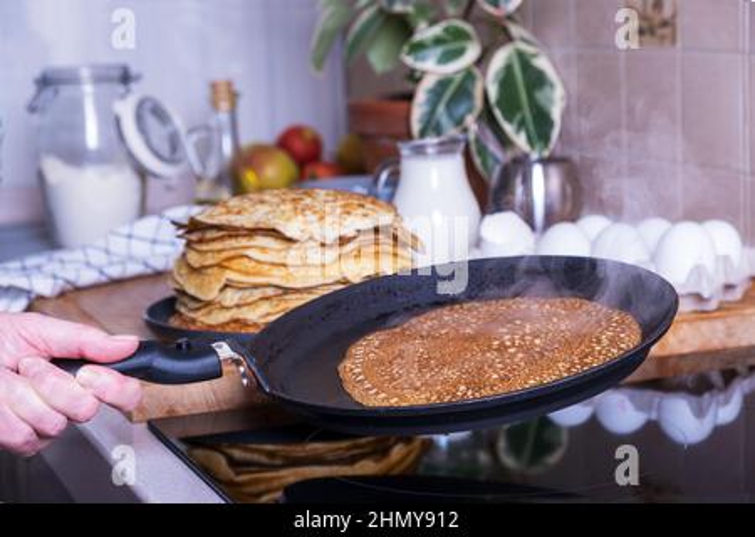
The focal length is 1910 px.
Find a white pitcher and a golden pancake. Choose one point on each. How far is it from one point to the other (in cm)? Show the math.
White pitcher: at (435, 197), depth ≈ 164.9 cm
Golden pancake: at (484, 349), depth ≈ 122.9 cm
Difference in the image plane ≈ 11.6 cm
Depth difference = 164.9 - 122.9 = 42.0 cm
Distance = √(difference in the image plane² + depth difference²) = √(11.6² + 42.0²) = 43.6 cm
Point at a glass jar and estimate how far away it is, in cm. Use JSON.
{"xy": [84, 151], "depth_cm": 197.2}
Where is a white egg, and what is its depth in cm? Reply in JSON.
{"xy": [685, 252], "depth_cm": 139.5}
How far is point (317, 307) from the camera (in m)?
1.31
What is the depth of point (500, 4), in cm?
175.2
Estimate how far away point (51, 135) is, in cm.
198.1
